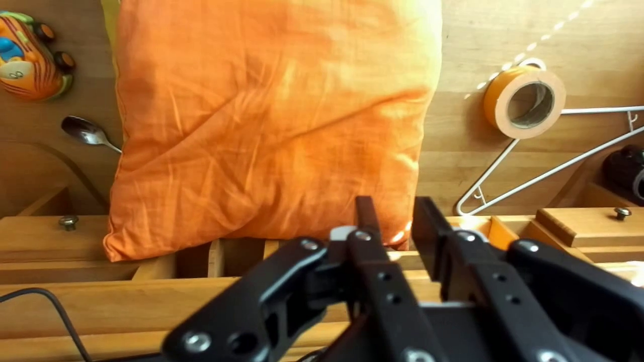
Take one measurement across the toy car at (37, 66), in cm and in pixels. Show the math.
Real size ≈ 10.9 cm
Edges: (37, 22), (37, 100)
Size in the image = 100 − 22 = 78 px
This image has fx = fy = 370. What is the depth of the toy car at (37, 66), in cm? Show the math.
Depth = focal length × real size / size in the image = 370 × 10.9 / 78 = 51.7 cm
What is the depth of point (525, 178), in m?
0.737
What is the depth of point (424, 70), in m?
0.422
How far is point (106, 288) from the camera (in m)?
0.307
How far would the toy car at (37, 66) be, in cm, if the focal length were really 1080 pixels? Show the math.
Depth = focal length × real size / size in the image = 1080 × 10.9 / 78 = 150.9 cm
